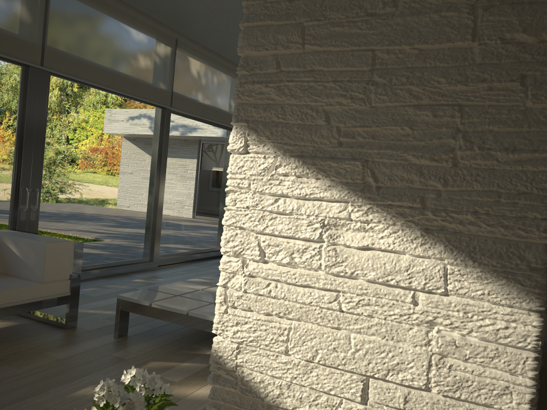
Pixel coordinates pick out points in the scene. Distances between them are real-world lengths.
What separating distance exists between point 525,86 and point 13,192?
4.44 m

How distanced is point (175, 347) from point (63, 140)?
2.60m

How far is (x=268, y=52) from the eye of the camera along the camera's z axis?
1109 mm

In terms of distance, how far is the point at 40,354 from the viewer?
293 cm

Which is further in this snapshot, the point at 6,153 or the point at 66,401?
the point at 6,153

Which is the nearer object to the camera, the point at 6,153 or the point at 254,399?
the point at 254,399

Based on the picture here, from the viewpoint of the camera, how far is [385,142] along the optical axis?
0.99 metres

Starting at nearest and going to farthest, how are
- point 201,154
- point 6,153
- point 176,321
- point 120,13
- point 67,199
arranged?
point 176,321 < point 6,153 < point 67,199 < point 120,13 < point 201,154

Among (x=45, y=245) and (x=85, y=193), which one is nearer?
(x=45, y=245)

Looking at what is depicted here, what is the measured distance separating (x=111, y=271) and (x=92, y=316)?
5.46 feet

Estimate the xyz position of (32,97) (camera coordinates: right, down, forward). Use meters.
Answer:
(-2.21, -0.93, 4.35)

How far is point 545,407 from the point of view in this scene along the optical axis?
2800 millimetres

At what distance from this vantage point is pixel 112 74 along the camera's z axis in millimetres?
5143

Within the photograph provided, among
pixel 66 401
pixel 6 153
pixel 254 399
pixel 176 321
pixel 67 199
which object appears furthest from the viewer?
pixel 67 199

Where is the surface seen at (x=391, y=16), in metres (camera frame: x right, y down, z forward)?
(0.25, -0.38, 0.99)

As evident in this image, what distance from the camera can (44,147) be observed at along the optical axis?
454 centimetres

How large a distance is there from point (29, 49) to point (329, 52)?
4.07 m

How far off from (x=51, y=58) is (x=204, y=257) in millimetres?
3708

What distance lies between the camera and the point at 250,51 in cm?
113

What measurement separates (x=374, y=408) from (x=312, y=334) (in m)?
0.19

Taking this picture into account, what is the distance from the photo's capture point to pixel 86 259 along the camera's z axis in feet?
16.8

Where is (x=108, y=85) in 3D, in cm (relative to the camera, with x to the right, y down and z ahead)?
(-178, -122, 511)

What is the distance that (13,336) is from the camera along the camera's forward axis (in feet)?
10.5
